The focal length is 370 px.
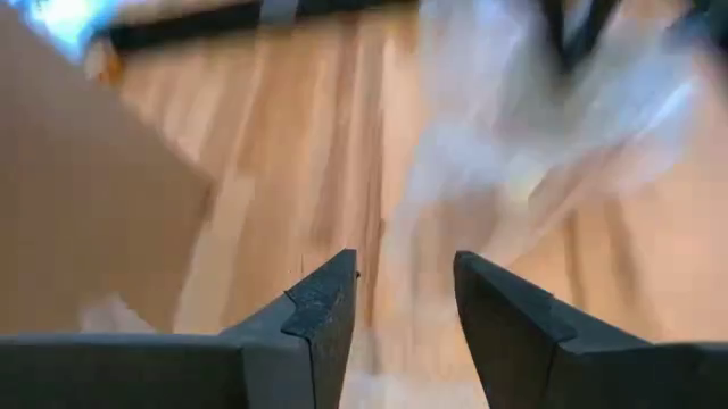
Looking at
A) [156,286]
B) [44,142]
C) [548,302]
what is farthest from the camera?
[156,286]

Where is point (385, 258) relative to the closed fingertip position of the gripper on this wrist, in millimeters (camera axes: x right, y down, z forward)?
(3, 19, 165)

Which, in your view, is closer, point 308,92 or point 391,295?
point 391,295

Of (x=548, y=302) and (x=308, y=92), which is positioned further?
(x=308, y=92)

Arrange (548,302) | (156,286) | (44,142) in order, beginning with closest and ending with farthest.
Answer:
(548,302), (44,142), (156,286)

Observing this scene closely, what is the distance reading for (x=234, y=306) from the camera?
0.936ft

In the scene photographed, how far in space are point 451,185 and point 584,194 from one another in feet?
0.309

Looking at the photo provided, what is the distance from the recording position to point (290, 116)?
36.2 cm

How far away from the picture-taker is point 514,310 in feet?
0.235

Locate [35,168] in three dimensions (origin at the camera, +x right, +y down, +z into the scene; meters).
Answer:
(-0.178, -0.021, 0.196)

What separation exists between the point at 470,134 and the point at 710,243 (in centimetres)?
17.3

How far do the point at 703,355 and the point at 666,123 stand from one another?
315mm

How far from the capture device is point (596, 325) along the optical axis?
0.065m

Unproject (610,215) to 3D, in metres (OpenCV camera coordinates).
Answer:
(0.168, 0.005, 0.252)

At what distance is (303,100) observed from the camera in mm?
367

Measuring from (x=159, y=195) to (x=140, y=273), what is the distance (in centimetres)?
6.0

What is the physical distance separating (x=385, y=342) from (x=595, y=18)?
0.782ft

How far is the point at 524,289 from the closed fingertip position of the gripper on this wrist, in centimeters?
3.8

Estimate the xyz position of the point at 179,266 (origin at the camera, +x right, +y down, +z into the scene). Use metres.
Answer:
(-0.155, 0.048, 0.301)

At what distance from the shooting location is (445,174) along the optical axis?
29.5 centimetres

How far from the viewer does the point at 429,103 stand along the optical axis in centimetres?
33.0

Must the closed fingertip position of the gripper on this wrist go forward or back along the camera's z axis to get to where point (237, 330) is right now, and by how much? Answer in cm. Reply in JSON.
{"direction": "back", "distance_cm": 4.7}

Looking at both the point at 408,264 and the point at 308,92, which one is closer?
the point at 408,264

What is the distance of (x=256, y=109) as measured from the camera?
0.377m

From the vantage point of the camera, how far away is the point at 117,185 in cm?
24.6

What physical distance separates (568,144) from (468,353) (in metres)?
0.176

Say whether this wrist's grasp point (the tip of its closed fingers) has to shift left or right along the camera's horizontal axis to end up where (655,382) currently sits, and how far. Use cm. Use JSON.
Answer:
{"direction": "right", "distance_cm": 2.1}
